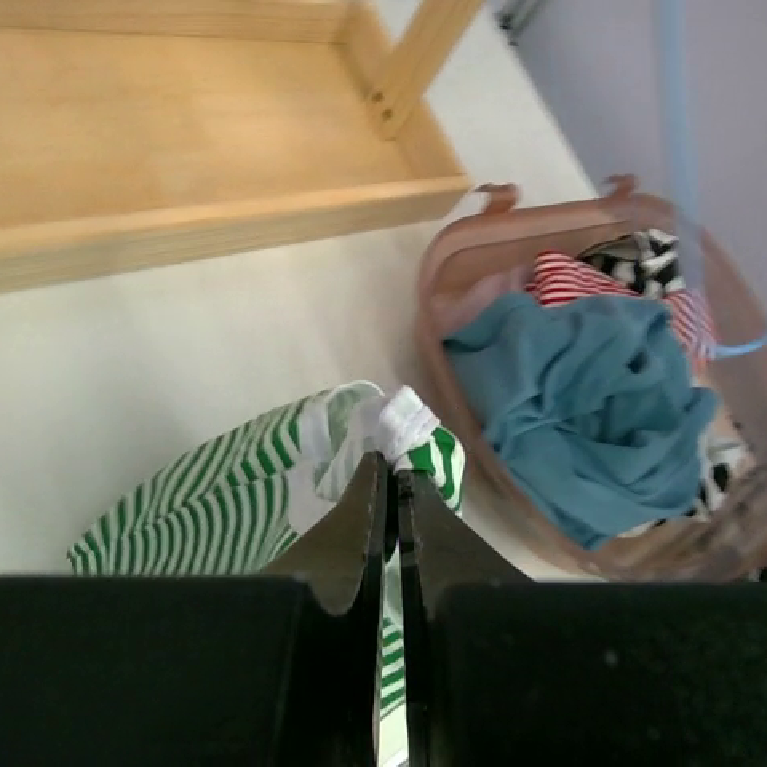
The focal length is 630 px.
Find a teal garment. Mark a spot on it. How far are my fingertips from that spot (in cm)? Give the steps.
Where the fingertips would meet: pixel (398, 470), depth ≈ 14.9 cm
Teal garment: pixel (584, 398), depth ≈ 43.5 cm
Ahead = object depth - fingertip depth = 43.5 - 14.9 = 28.6 cm
Right of the fingertips ≈ 12.6 cm
Down from the fingertips ≈ -1.3 cm
Total distance = sqrt(ahead^2 + right^2 + down^2) = sqrt(28.6^2 + 12.6^2 + (-1.3)^2) = 31.3 cm
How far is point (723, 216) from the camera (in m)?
0.769
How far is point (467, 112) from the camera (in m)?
0.734
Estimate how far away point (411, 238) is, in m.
0.607
